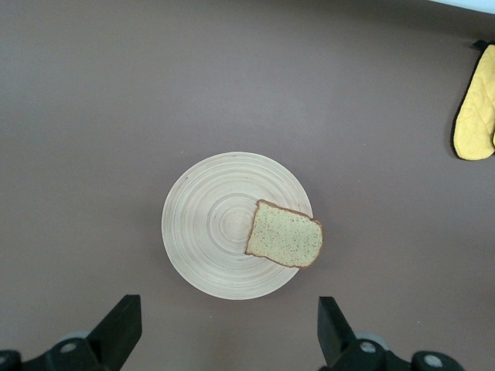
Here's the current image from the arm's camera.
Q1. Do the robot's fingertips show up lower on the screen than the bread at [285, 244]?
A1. Yes

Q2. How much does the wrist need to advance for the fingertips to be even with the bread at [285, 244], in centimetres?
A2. Around 41.7 centimeters

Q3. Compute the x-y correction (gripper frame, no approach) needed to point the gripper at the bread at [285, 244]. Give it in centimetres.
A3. Right: 8.0 centimeters, down: 8.4 centimeters

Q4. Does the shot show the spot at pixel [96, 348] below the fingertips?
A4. Yes

